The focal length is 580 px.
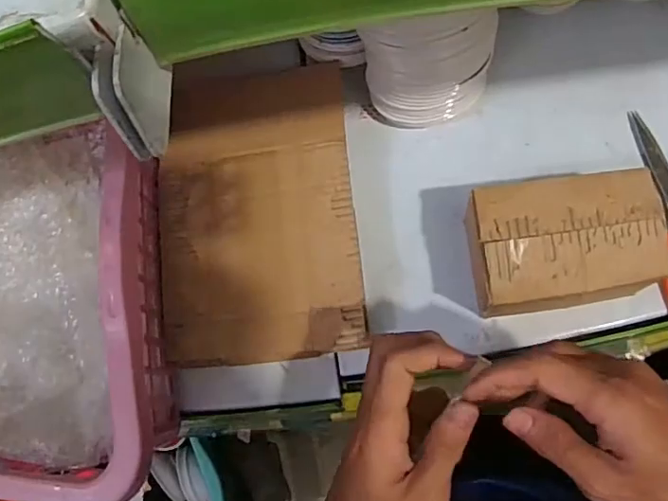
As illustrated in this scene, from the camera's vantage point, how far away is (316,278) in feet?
1.424

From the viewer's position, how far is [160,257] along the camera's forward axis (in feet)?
1.510

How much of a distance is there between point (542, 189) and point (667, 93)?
0.209 m

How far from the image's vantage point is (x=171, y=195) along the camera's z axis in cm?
46.7

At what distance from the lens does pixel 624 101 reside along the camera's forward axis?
455mm

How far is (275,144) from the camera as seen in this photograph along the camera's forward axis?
462mm

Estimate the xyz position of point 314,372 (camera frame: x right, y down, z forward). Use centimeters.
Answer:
(-1.7, 9.8, 45.8)

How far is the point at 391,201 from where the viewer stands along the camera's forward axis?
1.544 ft

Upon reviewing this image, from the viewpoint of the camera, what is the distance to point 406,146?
476mm

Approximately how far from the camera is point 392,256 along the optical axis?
1.528 feet

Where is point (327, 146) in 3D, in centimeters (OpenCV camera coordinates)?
(-0.5, -8.1, 45.2)

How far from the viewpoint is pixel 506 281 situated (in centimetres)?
36.2

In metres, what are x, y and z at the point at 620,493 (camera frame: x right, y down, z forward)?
(0.124, 0.118, 0.229)
